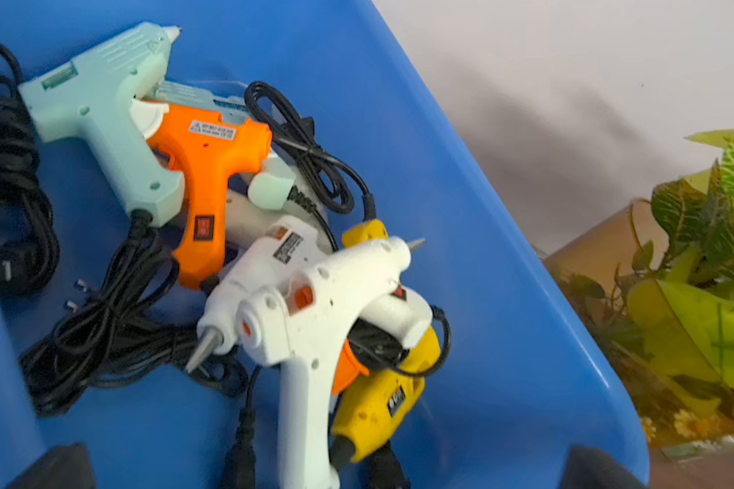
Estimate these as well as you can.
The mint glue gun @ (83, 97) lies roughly 24.5 cm from the fingertips.
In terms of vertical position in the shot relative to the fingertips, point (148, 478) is further down.
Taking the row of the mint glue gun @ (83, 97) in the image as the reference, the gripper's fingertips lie below it.
